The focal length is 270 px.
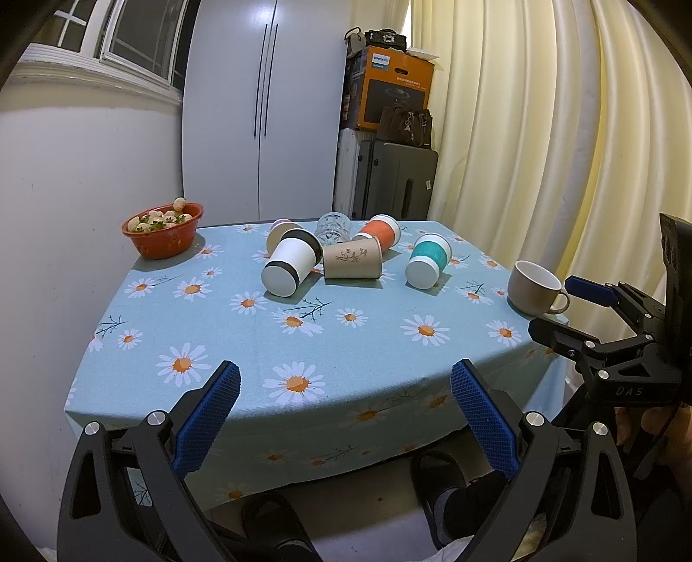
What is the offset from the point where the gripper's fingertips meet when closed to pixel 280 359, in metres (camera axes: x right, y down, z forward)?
(-0.073, 0.042, 0.149)

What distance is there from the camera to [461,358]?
0.30 m

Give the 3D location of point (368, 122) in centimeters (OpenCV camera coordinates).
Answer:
(12.0, -94.4, 129.3)

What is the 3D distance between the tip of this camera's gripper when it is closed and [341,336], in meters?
0.19

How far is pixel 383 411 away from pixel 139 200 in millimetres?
1197

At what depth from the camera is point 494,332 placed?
35.1 centimetres

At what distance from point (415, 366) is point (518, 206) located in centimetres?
99.8

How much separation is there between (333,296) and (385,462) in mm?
453

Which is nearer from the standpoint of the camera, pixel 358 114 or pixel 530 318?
pixel 530 318

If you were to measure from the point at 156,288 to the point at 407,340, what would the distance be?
39.4cm

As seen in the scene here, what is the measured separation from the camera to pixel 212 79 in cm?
106.9

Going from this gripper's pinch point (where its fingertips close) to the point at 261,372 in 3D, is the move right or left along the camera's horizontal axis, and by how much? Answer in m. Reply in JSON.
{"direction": "left", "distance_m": 0.089}

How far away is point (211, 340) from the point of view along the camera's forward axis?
286 millimetres

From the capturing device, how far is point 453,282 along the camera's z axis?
46.7 cm

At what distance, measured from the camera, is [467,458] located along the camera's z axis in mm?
557

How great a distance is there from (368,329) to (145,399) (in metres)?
0.28

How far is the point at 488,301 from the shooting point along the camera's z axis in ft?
1.39

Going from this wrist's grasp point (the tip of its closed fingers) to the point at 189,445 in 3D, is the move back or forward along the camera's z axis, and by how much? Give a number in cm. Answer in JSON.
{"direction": "back", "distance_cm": 6.9}

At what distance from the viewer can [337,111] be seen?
1.44 m

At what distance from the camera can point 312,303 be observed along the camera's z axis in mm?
373

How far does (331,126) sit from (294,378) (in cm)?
167.1

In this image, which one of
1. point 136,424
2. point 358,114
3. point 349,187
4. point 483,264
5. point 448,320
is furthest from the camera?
point 349,187

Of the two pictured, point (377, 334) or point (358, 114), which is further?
point (358, 114)

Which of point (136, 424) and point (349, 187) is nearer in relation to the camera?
point (136, 424)

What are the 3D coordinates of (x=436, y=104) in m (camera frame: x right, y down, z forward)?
(0.517, -1.071, 1.217)

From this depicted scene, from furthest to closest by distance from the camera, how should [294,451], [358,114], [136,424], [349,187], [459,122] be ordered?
[349,187]
[358,114]
[459,122]
[294,451]
[136,424]

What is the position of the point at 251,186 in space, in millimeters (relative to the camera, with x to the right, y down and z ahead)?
(-613, -662, 1544)
